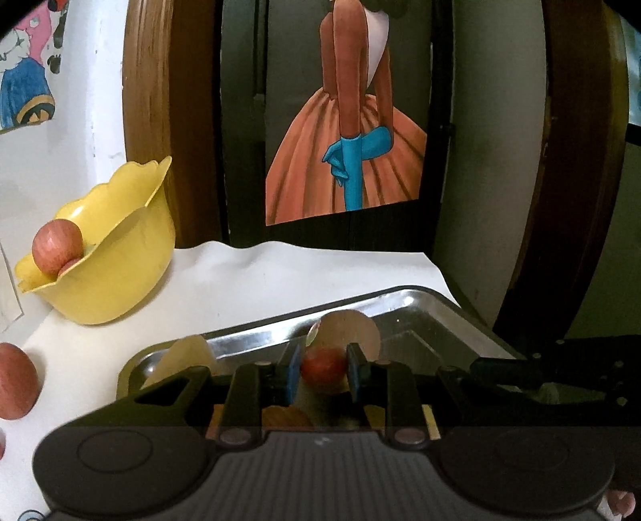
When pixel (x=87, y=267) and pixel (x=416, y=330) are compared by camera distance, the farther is pixel (x=416, y=330).
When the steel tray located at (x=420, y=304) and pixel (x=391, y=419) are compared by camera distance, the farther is the steel tray located at (x=420, y=304).
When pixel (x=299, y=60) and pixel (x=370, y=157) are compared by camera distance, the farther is pixel (x=370, y=157).
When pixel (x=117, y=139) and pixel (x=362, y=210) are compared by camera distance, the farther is pixel (x=362, y=210).
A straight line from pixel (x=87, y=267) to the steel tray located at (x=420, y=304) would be 31.0 cm long.
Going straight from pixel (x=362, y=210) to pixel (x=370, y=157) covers 16.6 cm.
